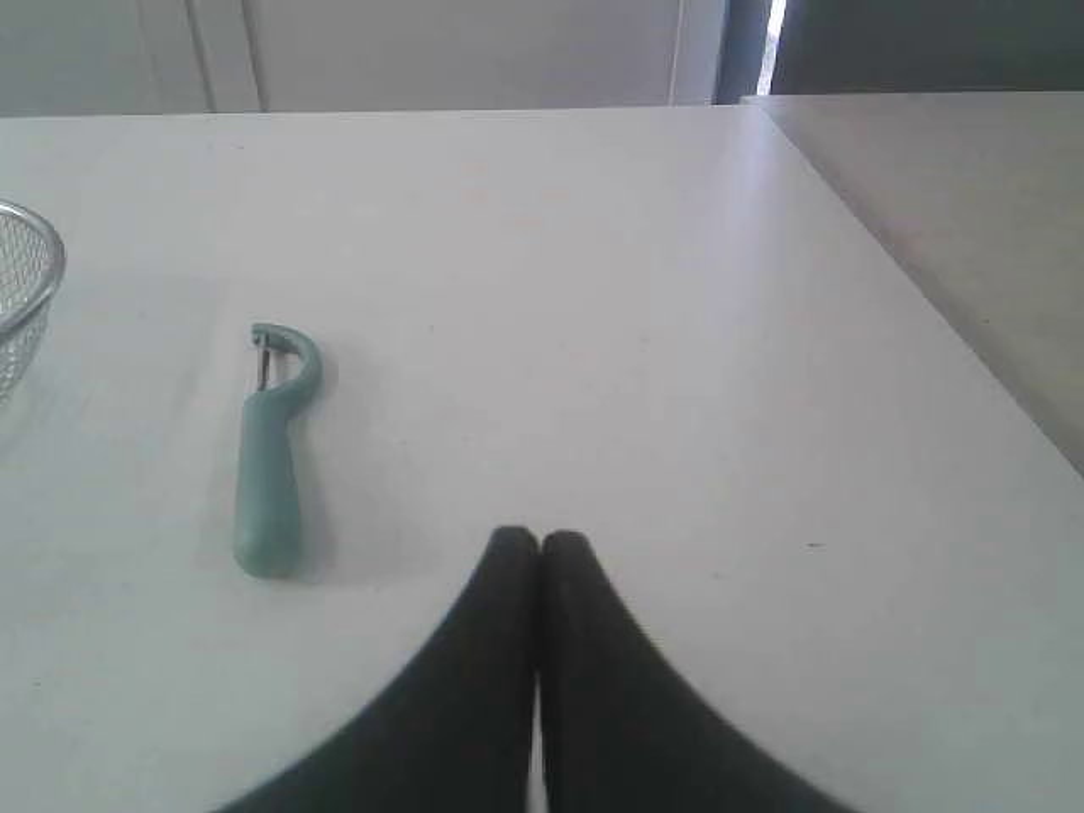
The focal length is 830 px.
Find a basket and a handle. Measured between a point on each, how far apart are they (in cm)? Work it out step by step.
Basket: pixel (31, 249), depth ≈ 40.7 cm
Handle: pixel (268, 515), depth ≈ 31.0 cm
Offset across the image ≈ 18.3 cm
Depth offset = 40.7 - 31.0 = 9.7 cm
Distance = sqrt(offset across the image^2 + depth offset^2) = sqrt(18.3^2 + 9.7^2) = 20.7 cm
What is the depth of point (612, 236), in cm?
52.4
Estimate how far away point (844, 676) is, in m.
0.275
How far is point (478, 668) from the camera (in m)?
0.080
